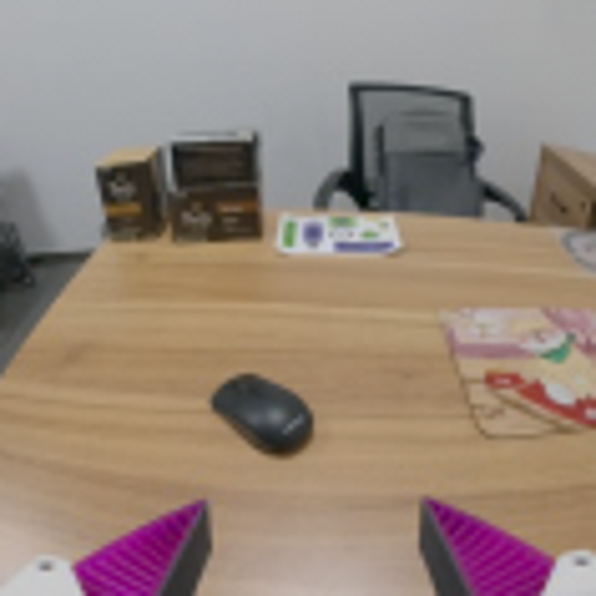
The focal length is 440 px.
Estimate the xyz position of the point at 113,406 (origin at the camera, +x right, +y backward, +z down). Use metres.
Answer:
(-0.198, -0.433, 0.111)

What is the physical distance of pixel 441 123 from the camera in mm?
1269

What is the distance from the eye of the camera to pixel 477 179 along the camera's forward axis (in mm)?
1260

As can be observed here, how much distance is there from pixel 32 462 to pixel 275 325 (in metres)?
0.323

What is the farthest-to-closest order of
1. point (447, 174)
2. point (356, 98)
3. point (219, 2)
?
point (219, 2)
point (356, 98)
point (447, 174)

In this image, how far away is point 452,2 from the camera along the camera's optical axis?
54.18 inches

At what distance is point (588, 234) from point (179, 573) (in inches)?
36.09

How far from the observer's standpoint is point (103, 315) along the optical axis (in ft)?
1.850

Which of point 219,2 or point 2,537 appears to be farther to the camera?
point 219,2

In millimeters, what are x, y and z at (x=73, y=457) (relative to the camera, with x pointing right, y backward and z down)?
(-225, -376, 151)

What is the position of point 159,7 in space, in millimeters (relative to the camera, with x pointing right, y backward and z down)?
(-586, -1473, -1226)

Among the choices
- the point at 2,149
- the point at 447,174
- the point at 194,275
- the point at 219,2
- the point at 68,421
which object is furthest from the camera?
the point at 2,149

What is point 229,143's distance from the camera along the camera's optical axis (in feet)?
2.073

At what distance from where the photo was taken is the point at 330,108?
170.1cm

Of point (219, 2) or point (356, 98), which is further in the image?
point (219, 2)

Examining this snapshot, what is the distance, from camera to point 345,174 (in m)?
1.382

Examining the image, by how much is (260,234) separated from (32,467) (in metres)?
0.485

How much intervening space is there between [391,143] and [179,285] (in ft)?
3.004

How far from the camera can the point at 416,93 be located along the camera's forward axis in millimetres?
1336

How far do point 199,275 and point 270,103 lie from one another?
1318 mm

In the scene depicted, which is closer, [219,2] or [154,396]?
[154,396]

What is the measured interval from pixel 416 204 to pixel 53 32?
1796 mm

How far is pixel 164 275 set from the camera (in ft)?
2.097
